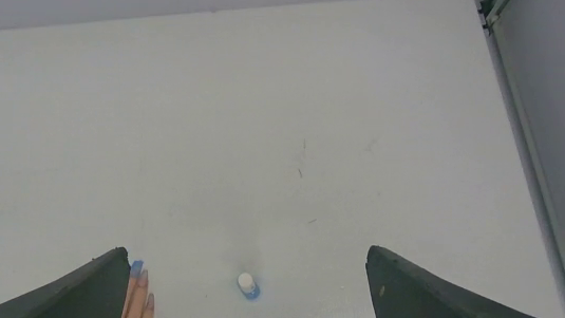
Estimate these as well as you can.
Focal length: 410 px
the small bottle near column 247, row 286 depth: 18.2 inches
